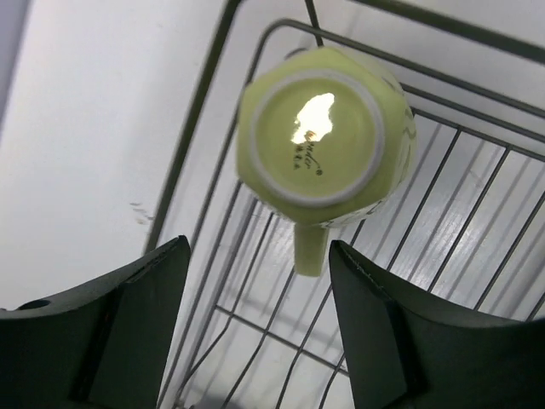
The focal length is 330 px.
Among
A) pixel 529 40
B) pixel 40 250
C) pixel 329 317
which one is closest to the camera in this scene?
pixel 529 40

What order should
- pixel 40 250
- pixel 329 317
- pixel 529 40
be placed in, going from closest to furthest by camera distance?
pixel 529 40 < pixel 329 317 < pixel 40 250

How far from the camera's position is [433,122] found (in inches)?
9.00

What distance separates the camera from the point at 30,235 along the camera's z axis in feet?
1.109

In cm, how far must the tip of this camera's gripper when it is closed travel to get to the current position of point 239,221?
13.0

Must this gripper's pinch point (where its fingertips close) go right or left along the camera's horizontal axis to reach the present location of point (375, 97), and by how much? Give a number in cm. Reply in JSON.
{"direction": "right", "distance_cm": 4.0}

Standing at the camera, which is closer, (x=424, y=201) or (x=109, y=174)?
(x=424, y=201)

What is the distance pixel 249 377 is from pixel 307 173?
0.247 m

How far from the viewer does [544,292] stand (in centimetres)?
22.8

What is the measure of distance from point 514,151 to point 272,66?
0.583ft

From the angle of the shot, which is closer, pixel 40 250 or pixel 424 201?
pixel 424 201

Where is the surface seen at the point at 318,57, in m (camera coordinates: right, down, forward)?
(0.016, -0.050, 0.112)

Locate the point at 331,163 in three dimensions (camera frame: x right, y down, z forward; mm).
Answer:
(21, -15, 117)

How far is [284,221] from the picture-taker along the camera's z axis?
0.877 feet

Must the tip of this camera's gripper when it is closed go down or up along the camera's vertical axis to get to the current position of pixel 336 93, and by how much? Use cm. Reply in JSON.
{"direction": "up", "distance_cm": 5.6}

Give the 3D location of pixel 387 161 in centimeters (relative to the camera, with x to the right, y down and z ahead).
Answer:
(3.9, -1.5, 11.2)

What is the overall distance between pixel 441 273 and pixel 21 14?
0.414 m

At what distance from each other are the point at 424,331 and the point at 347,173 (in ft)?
0.213

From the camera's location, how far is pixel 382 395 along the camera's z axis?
0.083 m

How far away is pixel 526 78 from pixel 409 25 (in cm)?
8.2

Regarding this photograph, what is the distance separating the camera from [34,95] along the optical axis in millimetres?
308

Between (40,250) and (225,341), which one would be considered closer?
(225,341)

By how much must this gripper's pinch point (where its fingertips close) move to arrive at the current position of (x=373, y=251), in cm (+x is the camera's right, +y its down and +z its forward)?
(8.4, 1.7, 10.4)

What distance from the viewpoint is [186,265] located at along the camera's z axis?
0.485ft

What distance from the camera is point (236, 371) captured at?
0.993 ft

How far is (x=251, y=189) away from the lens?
0.129 metres
